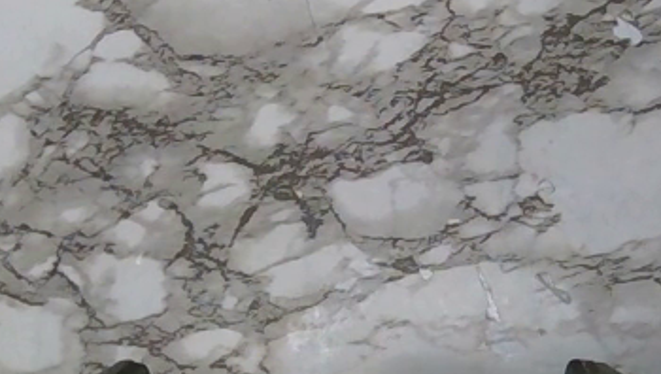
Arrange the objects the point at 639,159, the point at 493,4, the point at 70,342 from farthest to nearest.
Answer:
the point at 70,342 > the point at 493,4 > the point at 639,159

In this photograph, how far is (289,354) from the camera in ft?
0.83

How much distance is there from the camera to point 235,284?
0.26 m

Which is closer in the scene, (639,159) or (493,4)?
(639,159)

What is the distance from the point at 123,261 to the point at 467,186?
115 mm

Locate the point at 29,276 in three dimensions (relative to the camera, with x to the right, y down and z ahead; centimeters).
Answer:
(-10.1, 3.1, 28.4)

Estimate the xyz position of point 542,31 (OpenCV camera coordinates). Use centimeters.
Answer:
(6.3, -4.6, 24.4)

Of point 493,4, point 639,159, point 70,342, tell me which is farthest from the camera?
point 70,342

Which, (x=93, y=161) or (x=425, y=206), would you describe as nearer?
(x=425, y=206)

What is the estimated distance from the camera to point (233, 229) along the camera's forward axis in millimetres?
264

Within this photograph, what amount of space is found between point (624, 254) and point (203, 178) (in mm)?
133

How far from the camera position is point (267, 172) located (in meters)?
0.26

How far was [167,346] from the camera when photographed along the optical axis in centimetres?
26.5

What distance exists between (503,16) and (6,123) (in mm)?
172

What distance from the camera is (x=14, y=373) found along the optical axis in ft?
0.92

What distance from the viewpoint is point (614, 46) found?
23.7 centimetres

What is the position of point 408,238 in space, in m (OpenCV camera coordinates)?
(0.024, 0.016, 0.246)

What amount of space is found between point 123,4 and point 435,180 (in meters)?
0.12

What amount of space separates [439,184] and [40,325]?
14.2cm

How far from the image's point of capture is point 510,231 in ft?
0.78

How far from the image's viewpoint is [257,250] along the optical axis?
260 millimetres

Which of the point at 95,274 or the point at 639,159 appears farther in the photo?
the point at 95,274

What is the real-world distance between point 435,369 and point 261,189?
3.09 inches
